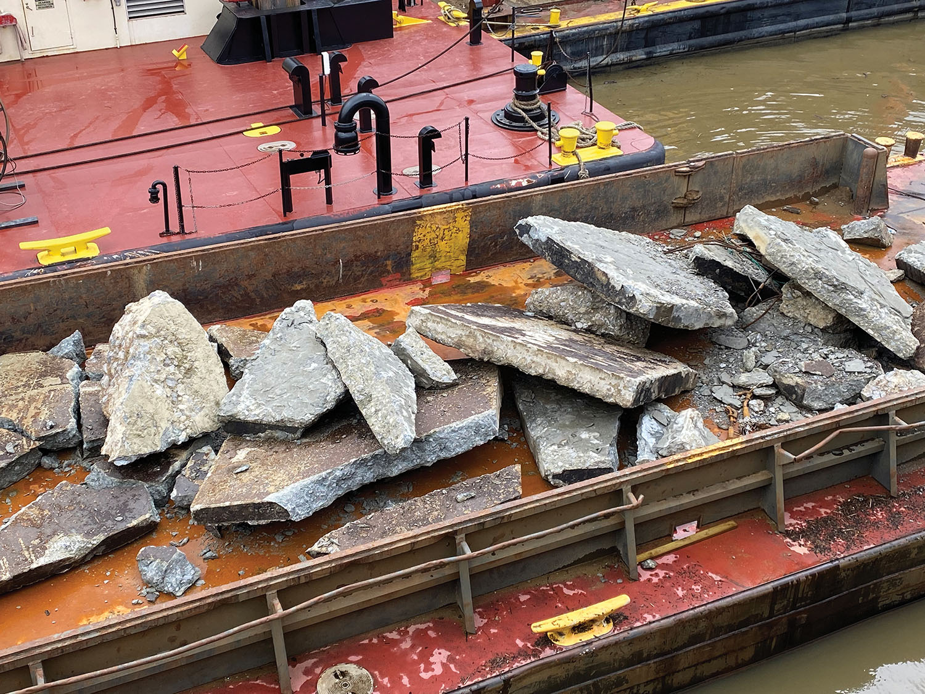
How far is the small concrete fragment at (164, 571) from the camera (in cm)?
423.4
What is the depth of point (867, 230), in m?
7.051
